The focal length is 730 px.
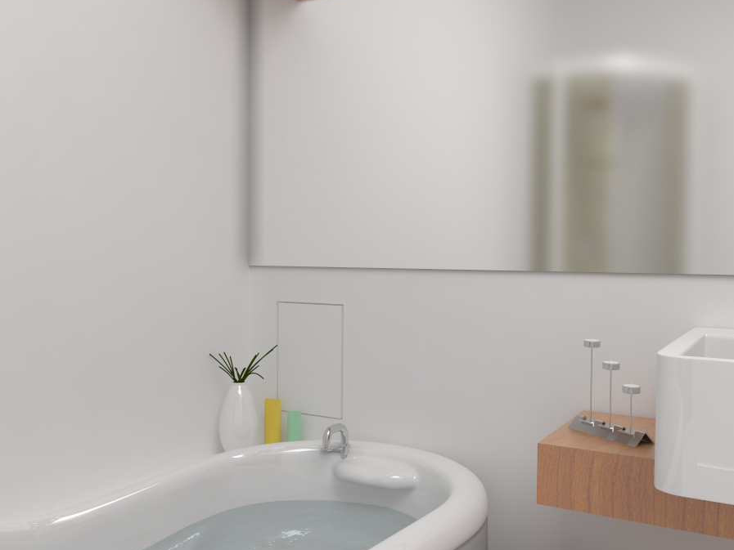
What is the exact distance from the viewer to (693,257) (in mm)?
1595

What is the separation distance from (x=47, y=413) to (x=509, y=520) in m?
1.15

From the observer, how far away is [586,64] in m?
1.71

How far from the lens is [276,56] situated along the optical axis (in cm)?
218

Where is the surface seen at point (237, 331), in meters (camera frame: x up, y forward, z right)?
(-0.17, 2.21, -0.39)

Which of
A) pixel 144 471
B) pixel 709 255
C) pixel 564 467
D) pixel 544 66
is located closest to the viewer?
pixel 564 467

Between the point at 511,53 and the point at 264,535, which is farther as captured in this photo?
the point at 511,53

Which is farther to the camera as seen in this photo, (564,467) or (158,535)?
(158,535)

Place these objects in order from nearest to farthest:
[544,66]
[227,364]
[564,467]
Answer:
1. [564,467]
2. [544,66]
3. [227,364]

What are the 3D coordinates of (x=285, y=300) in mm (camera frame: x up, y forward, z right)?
(-76, 2192, -246)

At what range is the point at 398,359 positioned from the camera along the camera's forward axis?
2.00 m

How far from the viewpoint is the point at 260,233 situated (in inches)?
87.6

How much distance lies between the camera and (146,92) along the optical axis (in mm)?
1892

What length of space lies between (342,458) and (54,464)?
27.5 inches

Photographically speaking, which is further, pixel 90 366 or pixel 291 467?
pixel 291 467

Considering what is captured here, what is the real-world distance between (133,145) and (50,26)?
332 millimetres

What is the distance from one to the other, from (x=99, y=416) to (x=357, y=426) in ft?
2.27

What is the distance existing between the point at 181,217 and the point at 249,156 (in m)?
0.35

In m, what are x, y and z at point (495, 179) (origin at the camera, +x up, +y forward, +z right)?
(0.24, 1.83, 0.33)

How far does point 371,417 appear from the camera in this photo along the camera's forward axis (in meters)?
2.04

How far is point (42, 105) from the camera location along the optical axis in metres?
1.64

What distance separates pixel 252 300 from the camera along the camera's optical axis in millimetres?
2258

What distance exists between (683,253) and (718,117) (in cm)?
31
